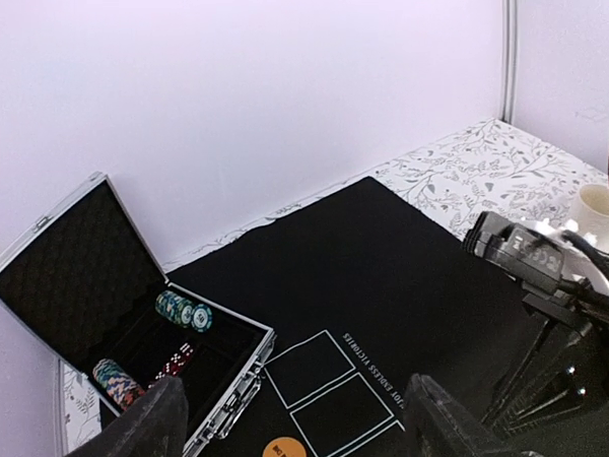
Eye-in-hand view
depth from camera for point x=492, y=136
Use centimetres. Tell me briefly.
73.9cm.
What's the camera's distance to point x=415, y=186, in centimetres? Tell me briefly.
Roughly 63.9cm from the viewpoint.
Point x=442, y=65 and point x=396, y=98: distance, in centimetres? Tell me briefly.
Around 14.5cm, point to point.
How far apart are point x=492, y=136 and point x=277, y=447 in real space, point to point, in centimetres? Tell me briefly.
About 78.7cm apart.
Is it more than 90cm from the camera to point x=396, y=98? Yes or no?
No.
